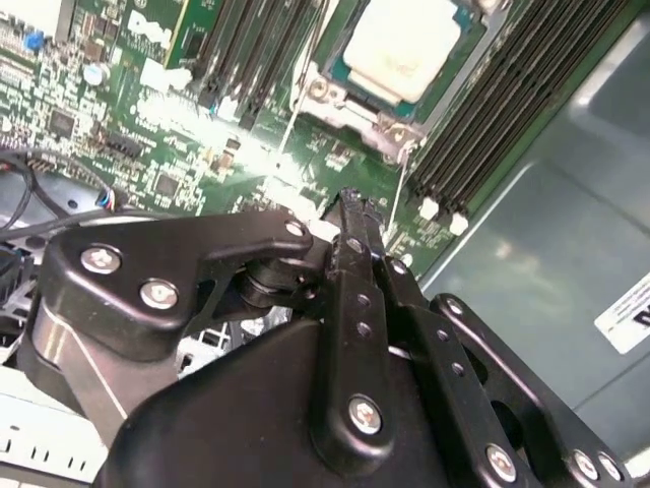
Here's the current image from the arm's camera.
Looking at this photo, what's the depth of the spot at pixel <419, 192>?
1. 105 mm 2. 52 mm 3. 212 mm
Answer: 3
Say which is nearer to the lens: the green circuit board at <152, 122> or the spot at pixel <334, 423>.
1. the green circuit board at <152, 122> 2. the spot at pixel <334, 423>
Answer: 2
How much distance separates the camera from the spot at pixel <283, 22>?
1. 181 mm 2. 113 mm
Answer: 1
